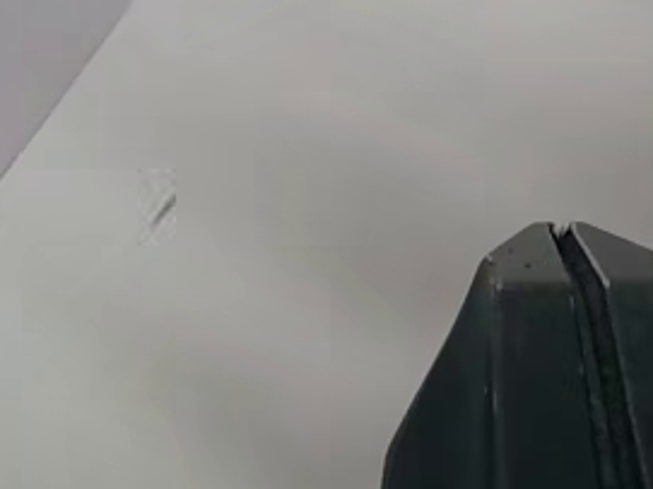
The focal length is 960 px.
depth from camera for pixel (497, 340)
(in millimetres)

70 mm, roughly.

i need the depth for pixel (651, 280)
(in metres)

It's roughly 0.075 m from the lens.

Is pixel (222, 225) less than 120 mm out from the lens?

Nope

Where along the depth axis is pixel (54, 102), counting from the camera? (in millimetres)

Estimated at 206 mm.

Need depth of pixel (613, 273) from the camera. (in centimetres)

I'd say 7.6 cm.

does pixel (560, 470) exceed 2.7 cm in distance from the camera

Yep

